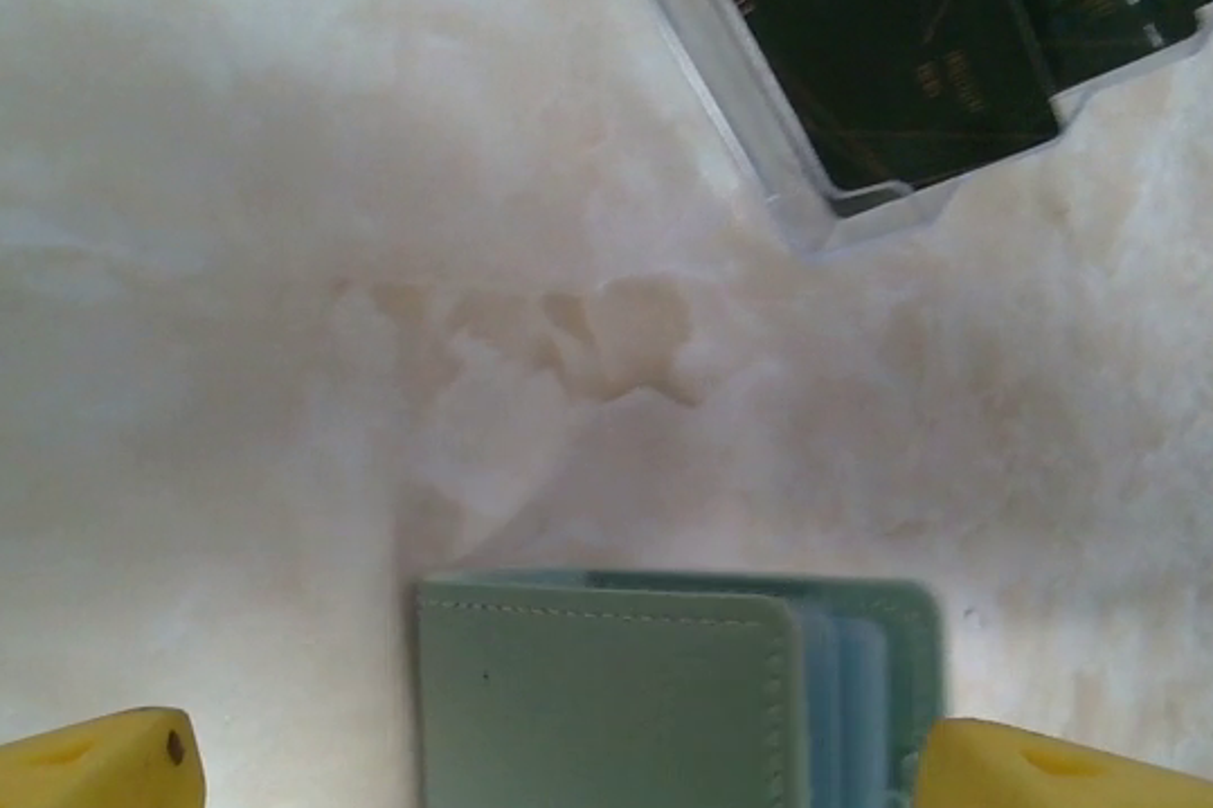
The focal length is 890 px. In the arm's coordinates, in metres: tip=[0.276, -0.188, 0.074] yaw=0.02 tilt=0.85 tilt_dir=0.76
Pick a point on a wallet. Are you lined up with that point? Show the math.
Wallet: at (669, 759)
Going straight down, the gripper lands at: (311, 672)
Offset right in the image: about 0.023 m
Offset up in the image: about -0.006 m
Image right, in the arm's axes = (cos(yaw), sin(yaw)) = (cos(0.02), sin(0.02)) = (1.000, 0.020)
Image up, in the arm's axes = (-sin(yaw), cos(yaw)) = (-0.020, 1.000)
Move = offset right * image right + offset up * image up = 0.023 * (1.000, 0.020) + (-0.006) * (-0.020, 1.000) = (0.023, -0.006) m
Goal = tip + move = (0.276, -0.188) + (0.023, -0.006) = (0.299, -0.194) m
Length of the move = sqrt(0.023^2 + (-0.006)^2) = 0.024 m
Lined up (within 0.02 m)? 0.024 >= 0.02, so no
